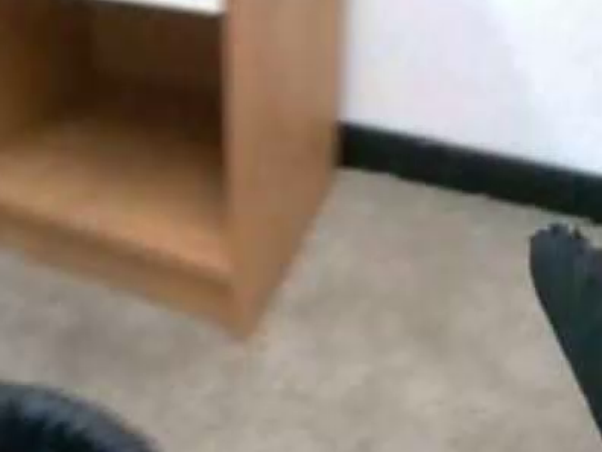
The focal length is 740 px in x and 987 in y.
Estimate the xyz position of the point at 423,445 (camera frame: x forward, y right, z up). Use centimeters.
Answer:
(70.0, 10.7, -15.1)

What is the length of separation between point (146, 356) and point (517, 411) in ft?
1.192

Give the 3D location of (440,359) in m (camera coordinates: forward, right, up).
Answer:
(0.777, 0.135, -0.102)

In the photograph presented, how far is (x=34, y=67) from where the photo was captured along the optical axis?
0.952 m

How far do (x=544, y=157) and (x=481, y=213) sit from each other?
8.6 centimetres

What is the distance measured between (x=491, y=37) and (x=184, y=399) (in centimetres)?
48.3

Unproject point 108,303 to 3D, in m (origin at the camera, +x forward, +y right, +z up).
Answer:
(0.818, -0.220, -0.066)

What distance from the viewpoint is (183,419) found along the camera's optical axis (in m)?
0.706

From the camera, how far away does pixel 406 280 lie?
865mm

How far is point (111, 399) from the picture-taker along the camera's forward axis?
72.0cm

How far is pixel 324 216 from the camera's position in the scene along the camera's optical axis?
0.947 m

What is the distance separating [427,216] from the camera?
95.0 centimetres

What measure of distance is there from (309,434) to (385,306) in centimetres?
17.3

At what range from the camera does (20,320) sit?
0.797m

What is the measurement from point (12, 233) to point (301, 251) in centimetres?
35.3

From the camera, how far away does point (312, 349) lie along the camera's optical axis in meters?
0.781

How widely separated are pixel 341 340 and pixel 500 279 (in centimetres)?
19.7

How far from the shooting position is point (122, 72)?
1.076 meters
